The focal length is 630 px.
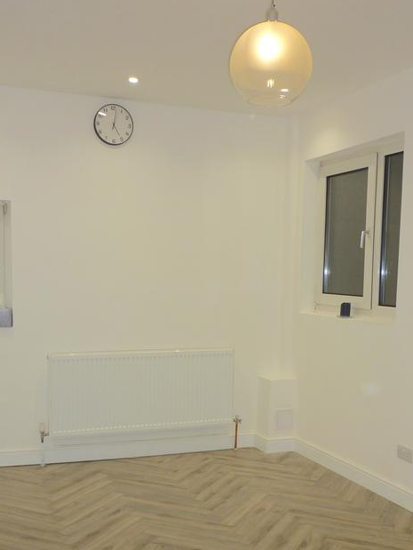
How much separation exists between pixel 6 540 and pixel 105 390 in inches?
63.5

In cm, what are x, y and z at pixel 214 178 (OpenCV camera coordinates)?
(7, -81, 542)

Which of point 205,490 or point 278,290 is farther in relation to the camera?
point 278,290

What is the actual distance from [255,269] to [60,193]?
1760 millimetres

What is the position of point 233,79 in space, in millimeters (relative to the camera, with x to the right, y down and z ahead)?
(101, -734, 2464)

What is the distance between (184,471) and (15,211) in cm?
238

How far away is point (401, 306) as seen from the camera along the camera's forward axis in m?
4.24

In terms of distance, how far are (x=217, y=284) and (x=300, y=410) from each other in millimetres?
1314

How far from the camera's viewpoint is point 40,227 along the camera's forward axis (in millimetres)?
4936

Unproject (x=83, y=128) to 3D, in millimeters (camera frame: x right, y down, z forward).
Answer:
(-967, -1137, 5056)

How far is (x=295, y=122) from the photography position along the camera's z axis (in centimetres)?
557

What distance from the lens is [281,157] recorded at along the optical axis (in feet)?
18.4

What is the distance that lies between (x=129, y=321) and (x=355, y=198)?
6.82 feet

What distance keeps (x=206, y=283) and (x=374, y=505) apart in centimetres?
226

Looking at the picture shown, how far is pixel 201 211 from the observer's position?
5384 mm

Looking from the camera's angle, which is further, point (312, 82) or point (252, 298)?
point (252, 298)

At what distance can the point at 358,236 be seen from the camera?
504 cm

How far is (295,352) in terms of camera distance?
549cm

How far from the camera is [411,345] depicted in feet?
13.5

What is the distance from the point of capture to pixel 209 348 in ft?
17.5
